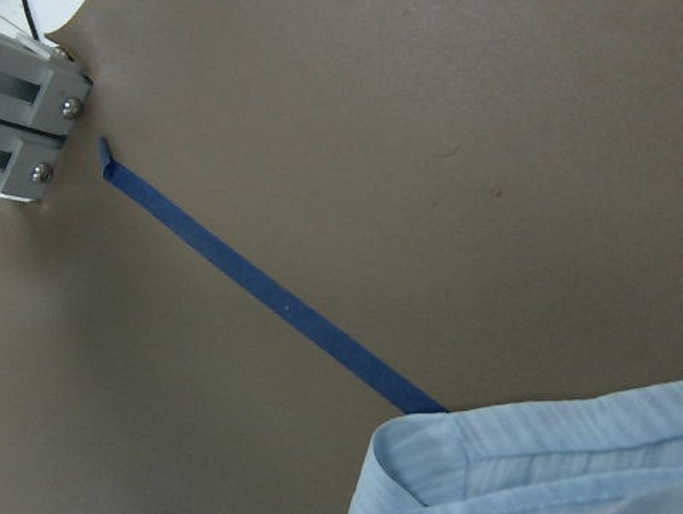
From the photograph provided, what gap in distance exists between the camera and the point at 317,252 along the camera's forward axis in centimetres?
24.2

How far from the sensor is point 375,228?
23.2 cm

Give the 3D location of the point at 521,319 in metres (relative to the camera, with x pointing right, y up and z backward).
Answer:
(0.057, -0.020, -0.208)

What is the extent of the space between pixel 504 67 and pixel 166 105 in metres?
0.14

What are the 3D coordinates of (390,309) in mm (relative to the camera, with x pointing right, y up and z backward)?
(17, -18, -228)

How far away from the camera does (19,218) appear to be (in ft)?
1.04

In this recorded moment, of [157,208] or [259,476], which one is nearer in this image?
[259,476]

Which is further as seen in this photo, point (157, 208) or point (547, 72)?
point (157, 208)

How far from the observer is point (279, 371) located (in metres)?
0.25

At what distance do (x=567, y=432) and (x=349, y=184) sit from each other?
0.11 metres

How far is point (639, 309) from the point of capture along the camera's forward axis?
19.2 cm

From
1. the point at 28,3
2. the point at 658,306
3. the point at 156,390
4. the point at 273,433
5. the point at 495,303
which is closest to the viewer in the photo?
the point at 658,306

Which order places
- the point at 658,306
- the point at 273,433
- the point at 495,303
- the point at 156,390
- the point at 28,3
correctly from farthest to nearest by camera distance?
the point at 28,3, the point at 156,390, the point at 273,433, the point at 495,303, the point at 658,306

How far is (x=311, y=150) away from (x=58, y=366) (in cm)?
15.9

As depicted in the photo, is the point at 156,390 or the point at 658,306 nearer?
the point at 658,306

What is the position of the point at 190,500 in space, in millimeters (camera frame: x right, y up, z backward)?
(-61, -98, -261)

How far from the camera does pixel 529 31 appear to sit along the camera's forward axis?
0.698 feet

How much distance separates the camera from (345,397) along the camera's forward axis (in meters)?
0.23

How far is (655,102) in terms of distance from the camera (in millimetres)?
194

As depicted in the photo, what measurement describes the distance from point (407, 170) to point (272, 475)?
123mm

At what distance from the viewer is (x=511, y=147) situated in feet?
0.70

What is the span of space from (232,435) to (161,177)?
0.11 meters

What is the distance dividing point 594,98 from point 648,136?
0.02 m
